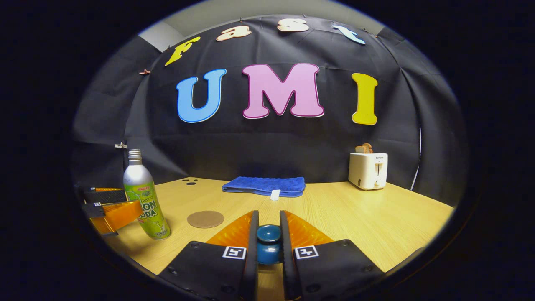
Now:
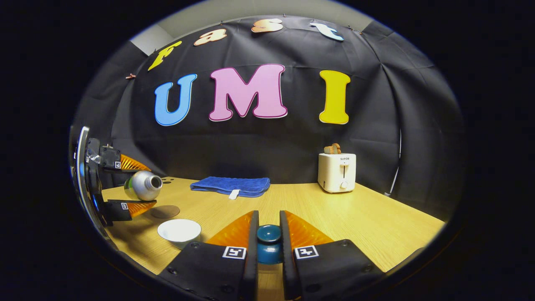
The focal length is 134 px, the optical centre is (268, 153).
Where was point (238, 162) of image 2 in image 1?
[273, 162]
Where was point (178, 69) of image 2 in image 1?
[202, 63]
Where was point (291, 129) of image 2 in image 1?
[326, 129]
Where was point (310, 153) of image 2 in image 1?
[342, 152]
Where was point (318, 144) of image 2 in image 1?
[350, 144]
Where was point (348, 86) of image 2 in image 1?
[376, 89]
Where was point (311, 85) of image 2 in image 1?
[343, 87]
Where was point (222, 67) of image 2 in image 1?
[254, 63]
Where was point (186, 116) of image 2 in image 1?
[216, 113]
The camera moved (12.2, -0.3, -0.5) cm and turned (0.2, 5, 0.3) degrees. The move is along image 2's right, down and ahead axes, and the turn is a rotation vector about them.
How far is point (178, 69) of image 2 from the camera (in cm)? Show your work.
Same point in image 1: (202, 63)
Lens distortion: too large to triangulate
Estimated depth: about 51.0 cm
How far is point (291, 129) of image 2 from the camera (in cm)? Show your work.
Same point in image 1: (326, 129)
Lens distortion: too large to triangulate
Estimated depth: about 61.3 cm
